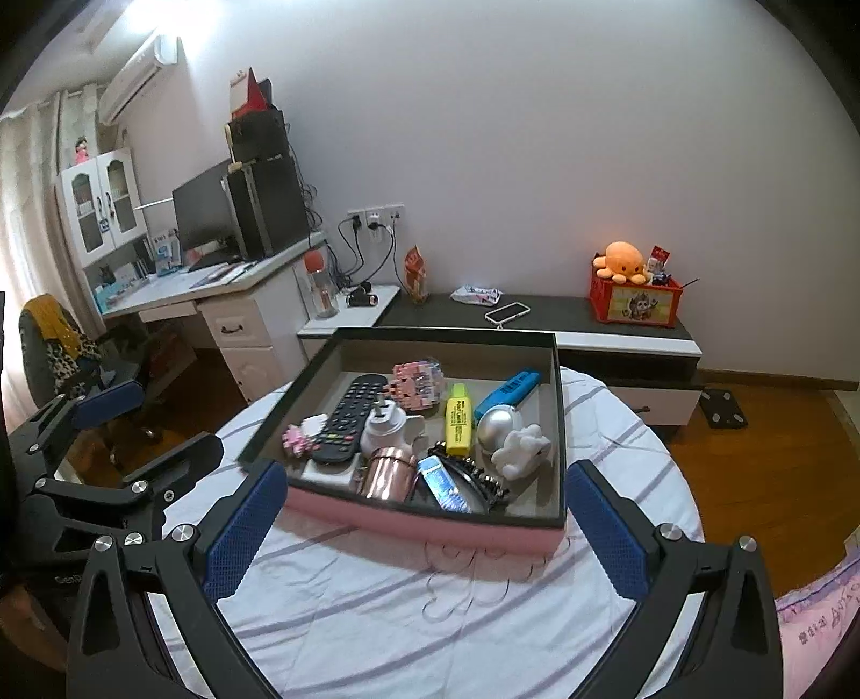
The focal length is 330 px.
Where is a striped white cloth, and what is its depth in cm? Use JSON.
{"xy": [336, 610], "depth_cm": 19.8}
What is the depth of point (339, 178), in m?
1.17
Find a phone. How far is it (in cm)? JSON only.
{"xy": [506, 314], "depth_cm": 115.3}
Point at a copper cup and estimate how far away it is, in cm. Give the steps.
Location: (392, 471)
Edge pixels: (368, 467), (415, 480)
Size in pixels = sqrt((415 - 368)**2 + (480 - 467)**2) = 49 px
Physical size ~ 4.0 cm
Distance = focal length * physical size / size in pixels = 330 * 4.0 / 49 = 26.9 cm
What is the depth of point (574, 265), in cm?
116.4
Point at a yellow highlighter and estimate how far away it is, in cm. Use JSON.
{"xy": [458, 411], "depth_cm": 33.0}
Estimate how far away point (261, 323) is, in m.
1.00
